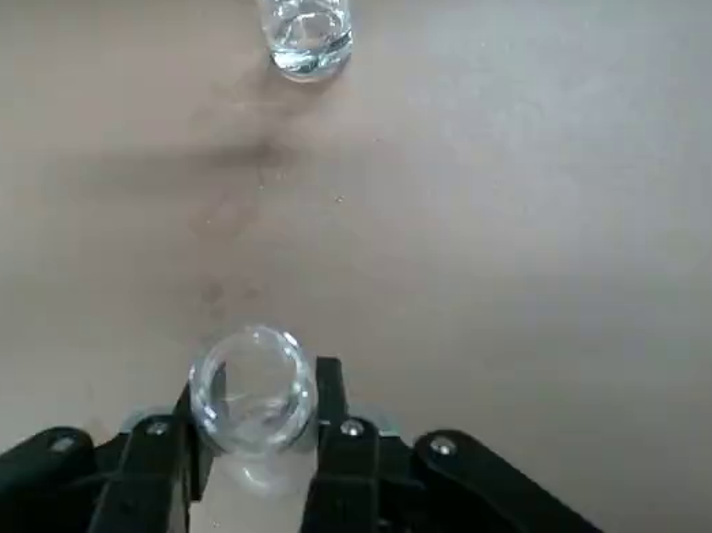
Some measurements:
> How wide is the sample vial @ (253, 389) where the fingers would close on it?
About 28 mm.
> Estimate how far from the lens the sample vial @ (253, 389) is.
Looks like 124 mm.
